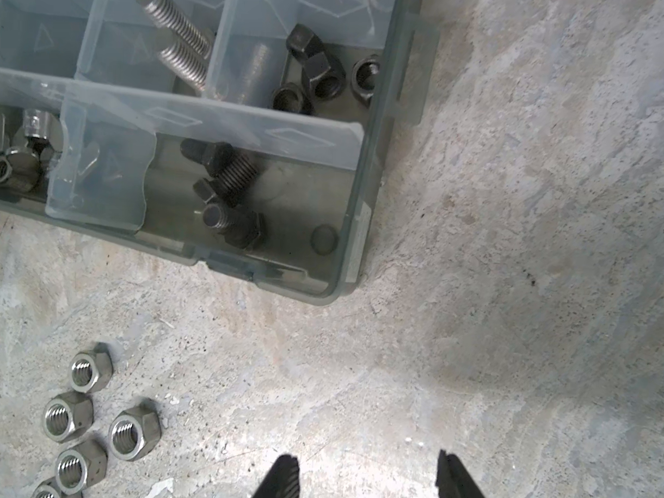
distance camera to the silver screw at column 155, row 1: 0.179 meters.
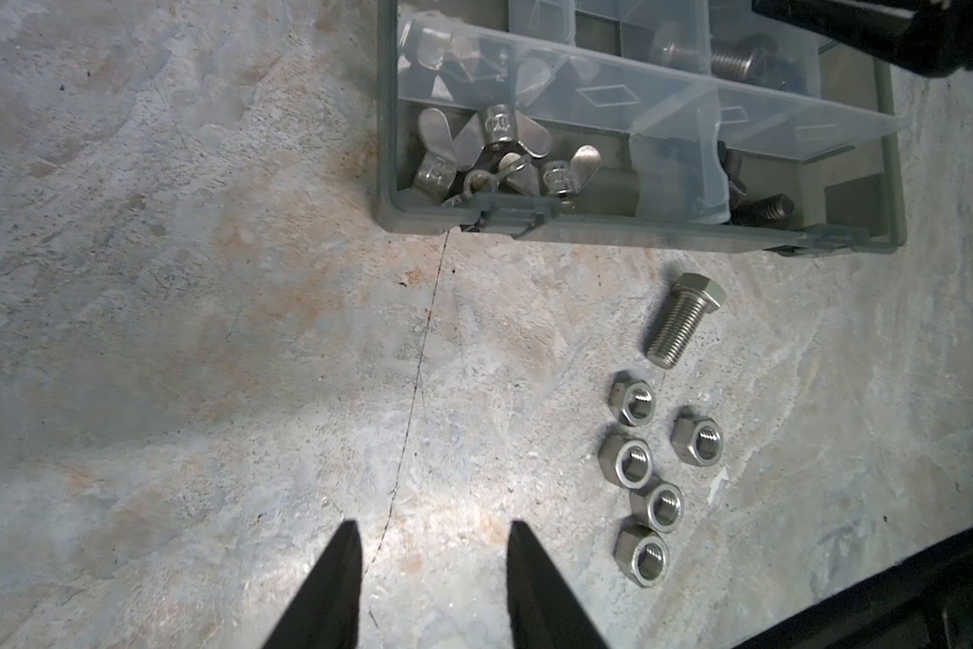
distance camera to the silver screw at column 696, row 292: 0.237 meters.
